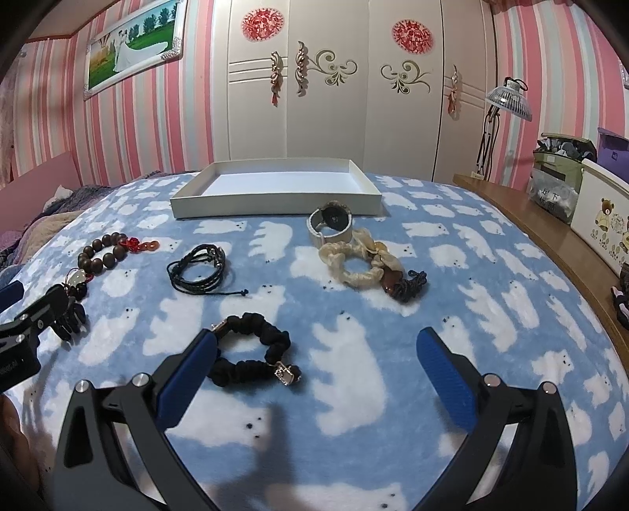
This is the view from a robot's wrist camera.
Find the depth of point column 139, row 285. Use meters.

That's 0.211 m.

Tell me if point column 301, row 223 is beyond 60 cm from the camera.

No.

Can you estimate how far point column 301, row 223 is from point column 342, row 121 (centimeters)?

I'd say 97.7 cm.

